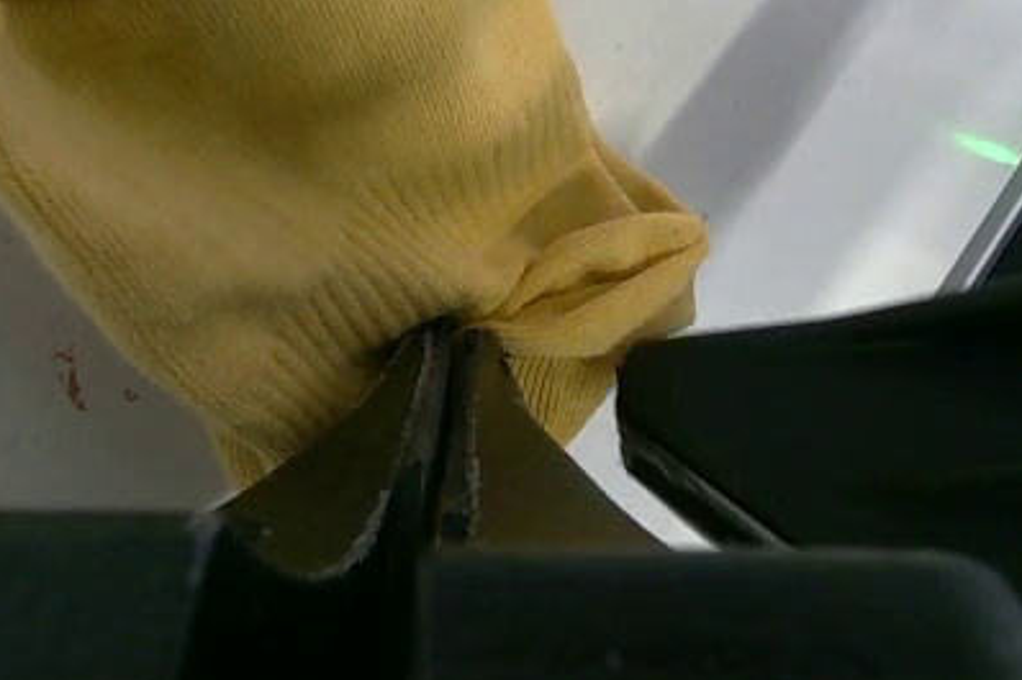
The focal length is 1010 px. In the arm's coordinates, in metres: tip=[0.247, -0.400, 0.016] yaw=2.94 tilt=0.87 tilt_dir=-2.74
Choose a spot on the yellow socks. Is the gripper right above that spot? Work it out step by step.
Yellow socks: at (222, 44)
Spot straight below the gripper: (425, 329)
Offset right in the picture ≈ -0.034 m
Offset up in the picture ≈ 0.052 m
Picture right, in the arm's axes = (cos(yaw), sin(yaw)) = (cos(2.94), sin(2.94)) = (-0.980, 0.200)
Picture up, in the arm's axes = (-sin(yaw), cos(yaw)) = (-0.200, -0.980)
Move = offset right × picture right + offset up × picture up = -0.034 × (-0.980, 0.200) + 0.052 × (-0.200, -0.980) = (0.023, -0.058) m
New position = tip + move = (0.247, -0.400) + (0.023, -0.058) = (0.270, -0.458) m
Length of the move = √(0.023² + (-0.058)²) = 0.062 m
Lined up (within 0.02 m)? 0.062 ≥ 0.02, so no
